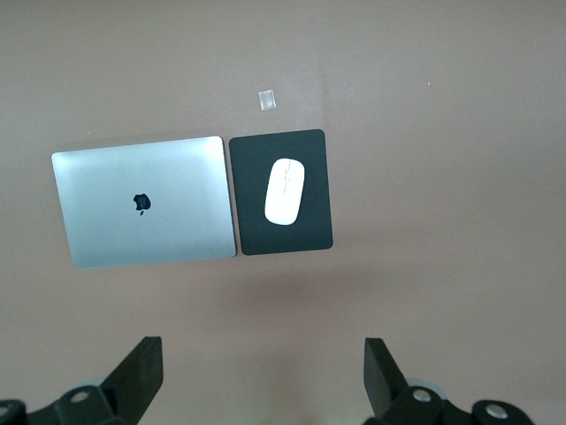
Question: From this vantage point, how far off is point (525, 272), in m?
Answer: Maybe 0.599 metres.

Question: What distance separates point (310, 73) from the camera, in m?
Answer: Estimated at 0.555 metres.

Question: Which is further into the scene, point (81, 384) or point (56, 84)?
Answer: Point (81, 384), I'd say.

Question: Does point (302, 274) fall at a range of less than 0.3 metres from the camera?
Answer: No

Question: Is point (309, 319) in excess of 1 metre from the lens?
Answer: No

Question: What is the Euclidean distance between point (310, 73) and point (56, 84), in m?
Answer: Roughly 0.431 metres in a straight line.

Question: Less than 0.4 metres between the lens and point (327, 59)?
Answer: No

